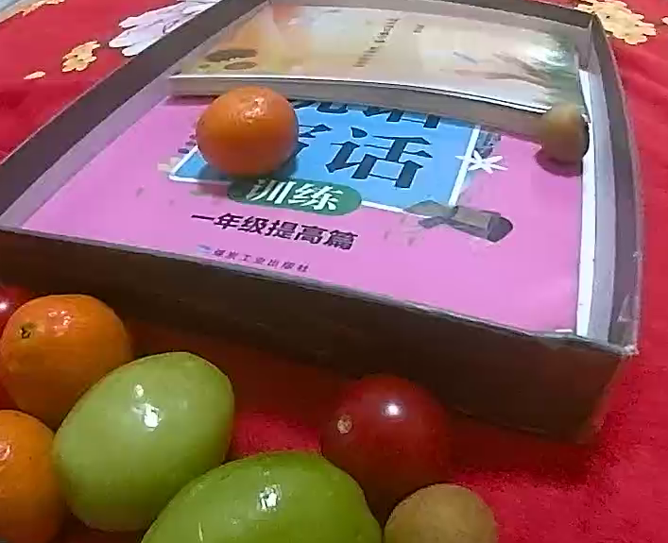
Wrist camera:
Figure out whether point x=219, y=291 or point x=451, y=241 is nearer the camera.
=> Point x=219, y=291.
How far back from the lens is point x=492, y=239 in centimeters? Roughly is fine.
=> Approx. 20 centimeters.
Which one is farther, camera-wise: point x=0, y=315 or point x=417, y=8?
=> Point x=417, y=8.
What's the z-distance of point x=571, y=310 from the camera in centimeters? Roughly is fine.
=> Approx. 17 centimeters.
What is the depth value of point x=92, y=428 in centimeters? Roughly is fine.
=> Approx. 13 centimeters.
